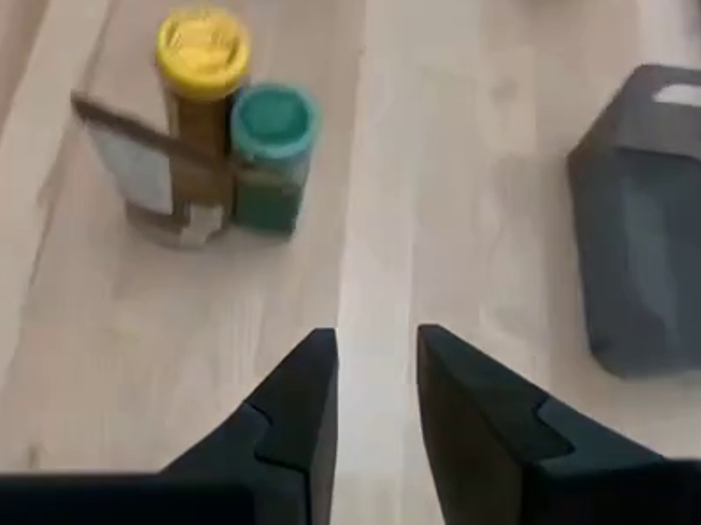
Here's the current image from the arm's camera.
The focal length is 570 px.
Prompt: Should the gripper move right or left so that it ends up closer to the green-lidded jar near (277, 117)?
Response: Left

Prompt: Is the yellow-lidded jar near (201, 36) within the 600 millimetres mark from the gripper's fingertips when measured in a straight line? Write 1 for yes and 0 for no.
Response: 1

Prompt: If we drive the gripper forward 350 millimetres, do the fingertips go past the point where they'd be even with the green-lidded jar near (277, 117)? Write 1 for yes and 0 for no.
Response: 1

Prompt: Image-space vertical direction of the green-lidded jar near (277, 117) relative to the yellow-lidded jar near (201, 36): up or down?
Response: Down

